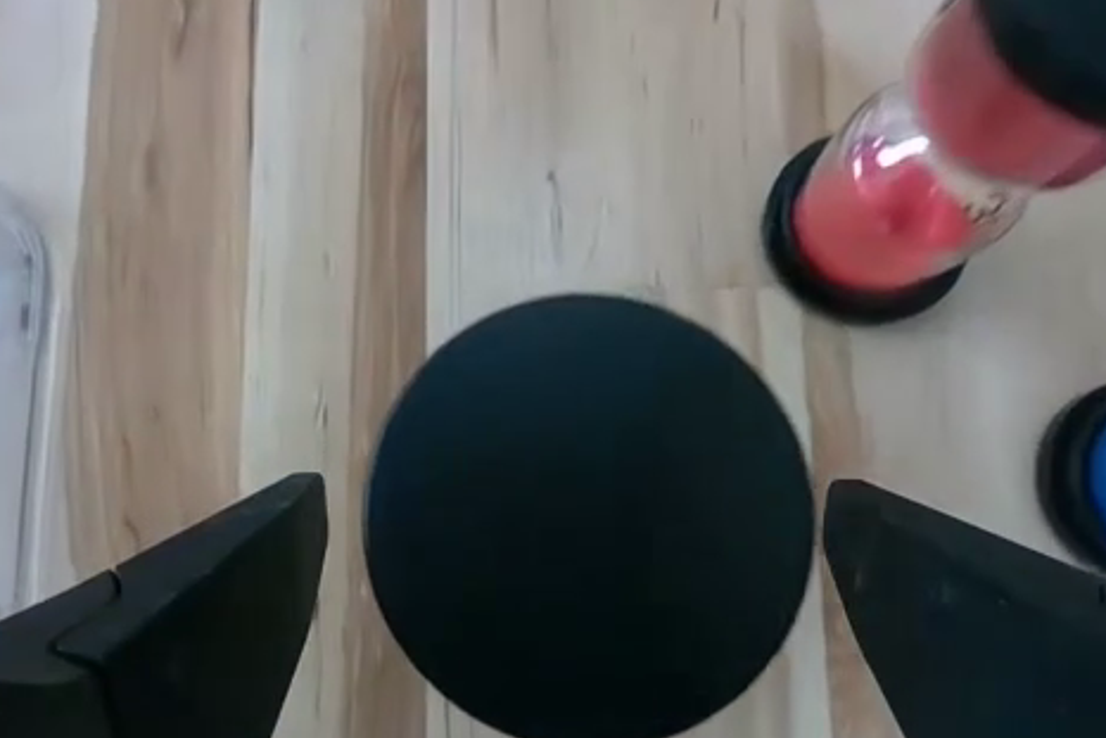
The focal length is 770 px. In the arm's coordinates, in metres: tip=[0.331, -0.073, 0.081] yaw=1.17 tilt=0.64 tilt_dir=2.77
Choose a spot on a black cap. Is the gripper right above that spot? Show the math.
Black cap: pixel (589, 516)
Going straight down, the gripper lands at: (577, 524)
Error right in the image ≈ -0.001 m
Error up in the image ≈ -0.004 m
Image right, in the arm's axes = (cos(yaw), sin(yaw)) = (cos(1.17), sin(1.17)) = (0.390, 0.921)
Image up, in the arm's axes = (-sin(yaw), cos(yaw)) = (-0.921, 0.390)
Move = error right × image right + error up × image up = -0.001 × (0.390, 0.921) + (-0.004) × (-0.921, 0.390) = (0.003, -0.002) m
New position = tip + move = (0.331, -0.073) + (0.003, -0.002) = (0.334, -0.075) m
Length of the move = √(0.003² + (-0.002)²) = 0.004 m
Lined up (within 0.02 m)? 0.004 < 0.02, so yes
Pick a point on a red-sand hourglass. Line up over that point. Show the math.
Red-sand hourglass: pixel (881, 195)
Going straight down, the gripper lands at: (577, 524)
Error right in the image ≈ 0.059 m
Error up in the image ≈ 0.062 m
Image right, in the arm's axes = (cos(yaw), sin(yaw)) = (cos(1.17), sin(1.17)) = (0.390, 0.921)
Image up, in the arm's axes = (-sin(yaw), cos(yaw)) = (-0.921, 0.390)
Move = error right × image right + error up × image up = 0.059 × (0.390, 0.921) + 0.062 × (-0.921, 0.390) = (-0.034, 0.079) m
New position = tip + move = (0.331, -0.073) + (-0.034, 0.079) = (0.297, 0.006) m
Length of the move = √((-0.034)² + 0.079²) = 0.086 m
Already lined up (within 0.02 m)? 0.086 ≥ 0.02, so no
